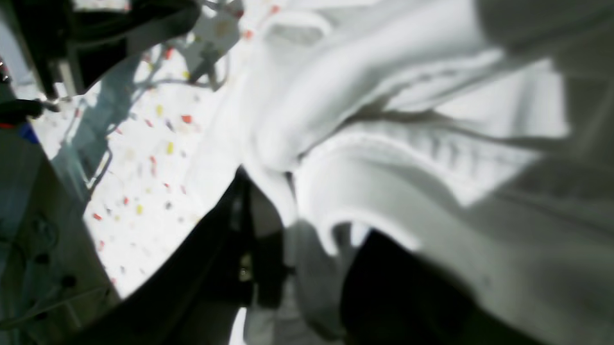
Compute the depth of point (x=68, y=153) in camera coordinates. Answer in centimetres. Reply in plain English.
Estimated at 43.7cm.

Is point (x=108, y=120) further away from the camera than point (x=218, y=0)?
Yes.

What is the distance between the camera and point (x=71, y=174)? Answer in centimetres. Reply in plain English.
Around 43.1cm.

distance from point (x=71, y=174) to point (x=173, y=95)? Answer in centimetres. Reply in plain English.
Looks like 20.3cm.

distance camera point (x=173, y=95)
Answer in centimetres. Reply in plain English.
34.6cm from the camera.

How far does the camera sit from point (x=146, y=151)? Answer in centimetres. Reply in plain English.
Maybe 35.9cm.

